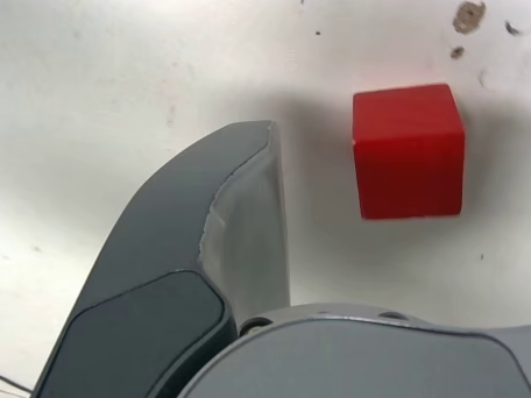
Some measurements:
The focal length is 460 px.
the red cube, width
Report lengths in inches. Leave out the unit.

1.5

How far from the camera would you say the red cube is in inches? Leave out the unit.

6.5

